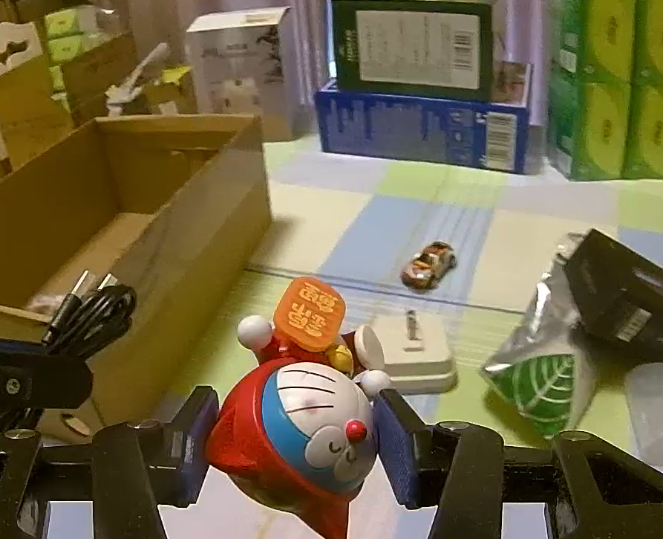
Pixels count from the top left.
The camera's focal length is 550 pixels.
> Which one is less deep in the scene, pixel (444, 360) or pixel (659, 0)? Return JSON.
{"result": "pixel (444, 360)"}
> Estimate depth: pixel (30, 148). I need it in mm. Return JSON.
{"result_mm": 1305}
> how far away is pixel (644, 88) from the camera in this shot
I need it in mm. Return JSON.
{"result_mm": 589}
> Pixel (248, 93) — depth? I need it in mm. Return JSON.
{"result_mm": 761}
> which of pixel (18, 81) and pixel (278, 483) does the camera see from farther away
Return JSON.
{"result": "pixel (18, 81)"}
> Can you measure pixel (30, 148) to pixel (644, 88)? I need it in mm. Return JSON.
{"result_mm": 1396}
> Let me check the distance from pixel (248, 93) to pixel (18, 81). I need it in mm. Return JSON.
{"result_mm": 979}
